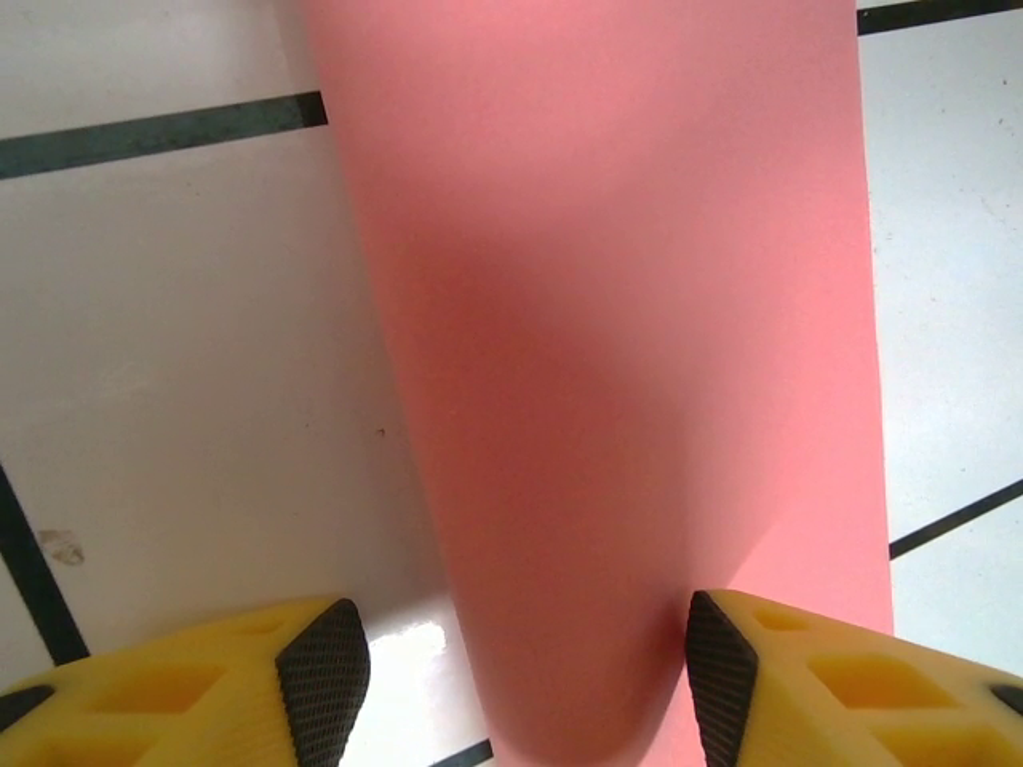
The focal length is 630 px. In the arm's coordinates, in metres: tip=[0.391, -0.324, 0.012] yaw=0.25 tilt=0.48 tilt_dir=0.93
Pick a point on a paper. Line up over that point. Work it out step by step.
Paper: at (624, 352)
Going straight down, the gripper lands at: (507, 604)
Offset right in the image: about 0.018 m
Offset up in the image: about 0.039 m
Image right, in the arm's axes = (cos(yaw), sin(yaw)) = (cos(0.25), sin(0.25)) = (0.969, 0.247)
Image up, in the arm's axes = (-sin(yaw), cos(yaw)) = (-0.247, 0.969)
Move = offset right * image right + offset up * image up = 0.018 * (0.969, 0.247) + 0.039 * (-0.247, 0.969) = (0.008, 0.042) m
New position = tip + move = (0.391, -0.324) + (0.008, 0.042) = (0.399, -0.282) m
Distance to move = sqrt(0.008^2 + 0.042^2) = 0.043 m
Lined up already (within 0.02 m)? 0.043 >= 0.02, so no
